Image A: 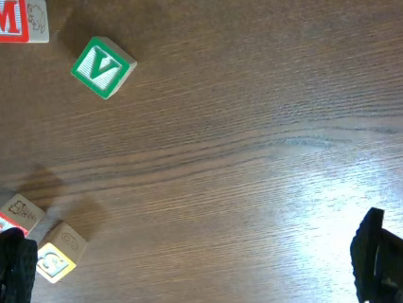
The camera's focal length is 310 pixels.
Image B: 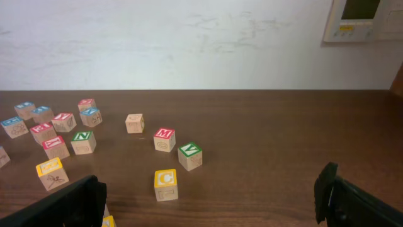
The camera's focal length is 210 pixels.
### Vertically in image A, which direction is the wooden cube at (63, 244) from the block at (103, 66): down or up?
down

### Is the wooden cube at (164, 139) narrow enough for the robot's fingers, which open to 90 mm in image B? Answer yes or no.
yes

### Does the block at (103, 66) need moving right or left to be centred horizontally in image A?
right

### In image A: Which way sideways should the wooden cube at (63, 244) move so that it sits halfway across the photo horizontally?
right

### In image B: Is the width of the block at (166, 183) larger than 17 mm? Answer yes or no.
yes

